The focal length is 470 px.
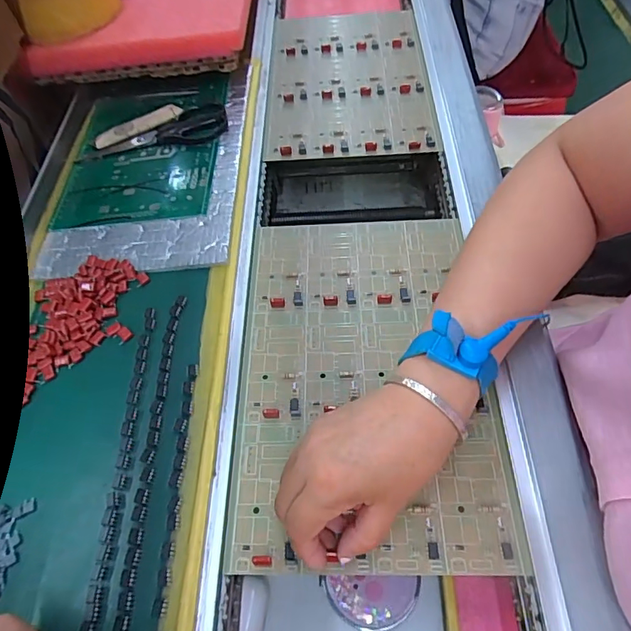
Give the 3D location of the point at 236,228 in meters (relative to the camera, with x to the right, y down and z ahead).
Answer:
(-0.072, -0.079, 0.424)

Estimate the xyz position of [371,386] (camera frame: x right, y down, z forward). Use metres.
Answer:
(0.042, 0.053, 0.351)

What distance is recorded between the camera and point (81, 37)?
496 millimetres

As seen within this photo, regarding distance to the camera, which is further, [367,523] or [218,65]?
[218,65]

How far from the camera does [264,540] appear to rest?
299 millimetres

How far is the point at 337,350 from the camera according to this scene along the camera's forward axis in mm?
369

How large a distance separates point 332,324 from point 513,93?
2.892 ft

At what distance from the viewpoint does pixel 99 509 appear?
0.999ft

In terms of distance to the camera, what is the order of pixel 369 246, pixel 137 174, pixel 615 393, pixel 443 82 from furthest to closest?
pixel 443 82, pixel 137 174, pixel 369 246, pixel 615 393

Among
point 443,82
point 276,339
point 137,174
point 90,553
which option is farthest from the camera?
point 443,82

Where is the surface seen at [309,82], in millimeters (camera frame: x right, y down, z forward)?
(-7, -280, 560)

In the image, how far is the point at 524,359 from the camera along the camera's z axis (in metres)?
0.342

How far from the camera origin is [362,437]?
254 mm

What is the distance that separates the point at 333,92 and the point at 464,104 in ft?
0.493

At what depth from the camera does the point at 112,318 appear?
38.4cm

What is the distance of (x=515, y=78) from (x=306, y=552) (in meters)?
1.048

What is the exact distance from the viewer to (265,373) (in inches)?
14.19

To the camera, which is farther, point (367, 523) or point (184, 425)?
point (184, 425)

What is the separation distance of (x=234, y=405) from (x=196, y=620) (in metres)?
0.134

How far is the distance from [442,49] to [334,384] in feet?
1.534

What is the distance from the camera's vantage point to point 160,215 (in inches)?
17.13

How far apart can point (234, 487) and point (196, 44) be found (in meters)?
0.439

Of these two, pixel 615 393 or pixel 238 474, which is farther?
pixel 238 474
